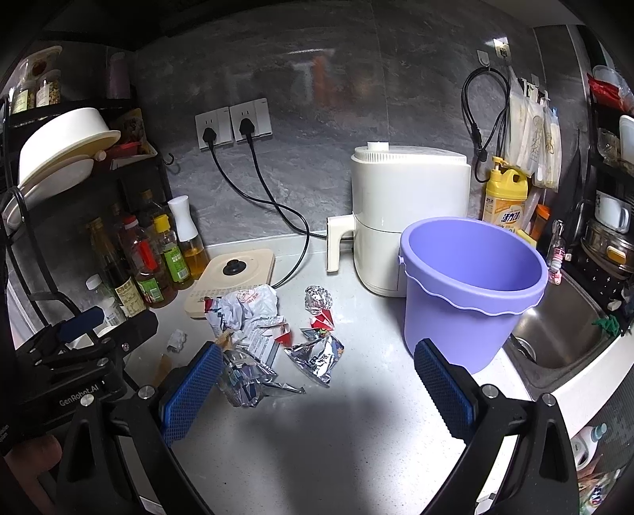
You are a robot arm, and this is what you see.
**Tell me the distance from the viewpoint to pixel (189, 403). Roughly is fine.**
It's about 7 cm away.

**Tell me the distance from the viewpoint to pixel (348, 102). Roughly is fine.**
It's about 44 cm away.

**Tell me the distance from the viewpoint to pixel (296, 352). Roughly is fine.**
It's about 31 cm away.

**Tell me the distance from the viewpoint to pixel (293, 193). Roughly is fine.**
It's about 55 cm away.

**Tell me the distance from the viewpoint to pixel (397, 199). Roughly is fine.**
It's about 33 cm away.

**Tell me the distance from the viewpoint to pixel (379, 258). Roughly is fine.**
It's about 40 cm away.

